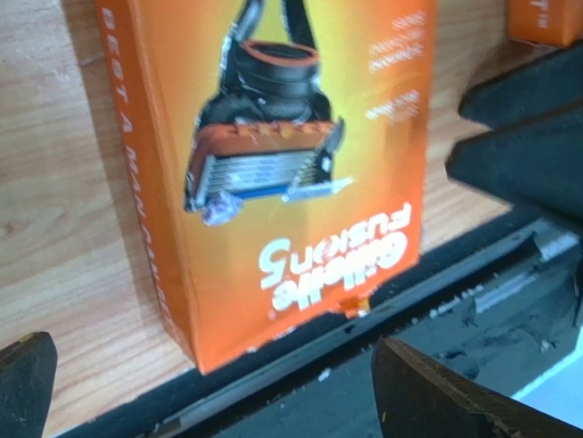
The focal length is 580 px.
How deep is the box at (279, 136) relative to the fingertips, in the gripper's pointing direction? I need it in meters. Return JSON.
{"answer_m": 0.052}
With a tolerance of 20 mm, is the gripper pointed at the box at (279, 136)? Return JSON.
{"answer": false}
